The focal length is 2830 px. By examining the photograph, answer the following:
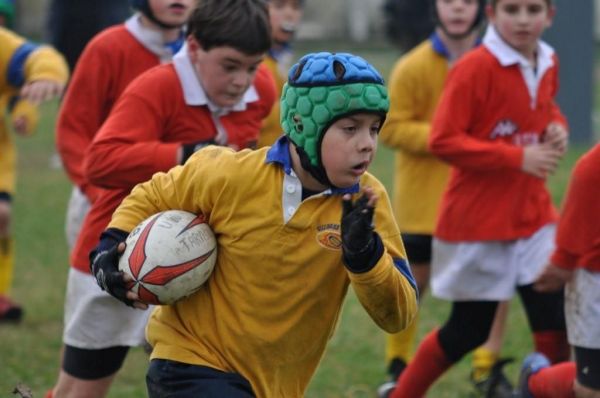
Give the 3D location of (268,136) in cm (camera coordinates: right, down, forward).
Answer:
(-14, -28, 1285)

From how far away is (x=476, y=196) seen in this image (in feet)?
40.8

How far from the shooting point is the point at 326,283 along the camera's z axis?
28.3 ft

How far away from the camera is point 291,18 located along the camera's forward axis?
14977 mm

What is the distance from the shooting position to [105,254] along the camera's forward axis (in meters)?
8.66

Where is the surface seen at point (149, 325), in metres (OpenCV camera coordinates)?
(-0.49, 0.41, 9.14)

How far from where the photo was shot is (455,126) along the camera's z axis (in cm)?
1222

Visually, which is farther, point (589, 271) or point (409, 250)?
point (409, 250)

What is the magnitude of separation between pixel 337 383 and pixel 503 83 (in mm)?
2539

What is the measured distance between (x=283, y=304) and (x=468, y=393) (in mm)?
5376

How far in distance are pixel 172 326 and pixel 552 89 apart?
13.6ft

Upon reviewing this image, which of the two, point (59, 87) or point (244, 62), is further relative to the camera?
point (59, 87)

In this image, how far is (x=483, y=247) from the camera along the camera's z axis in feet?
40.7

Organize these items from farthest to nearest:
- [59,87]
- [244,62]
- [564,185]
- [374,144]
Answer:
[564,185]
[59,87]
[244,62]
[374,144]

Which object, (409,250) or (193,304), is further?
(409,250)

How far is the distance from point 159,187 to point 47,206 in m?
16.4

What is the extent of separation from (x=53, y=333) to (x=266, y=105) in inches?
207

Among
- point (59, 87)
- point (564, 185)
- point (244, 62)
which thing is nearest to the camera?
point (244, 62)

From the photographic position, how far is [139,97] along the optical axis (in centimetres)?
1048

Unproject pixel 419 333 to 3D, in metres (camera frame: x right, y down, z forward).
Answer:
(0.70, 0.79, 16.58)

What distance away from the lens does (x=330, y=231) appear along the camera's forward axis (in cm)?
849

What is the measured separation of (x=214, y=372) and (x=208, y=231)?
1.42 feet

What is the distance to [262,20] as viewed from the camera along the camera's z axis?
34.6 feet
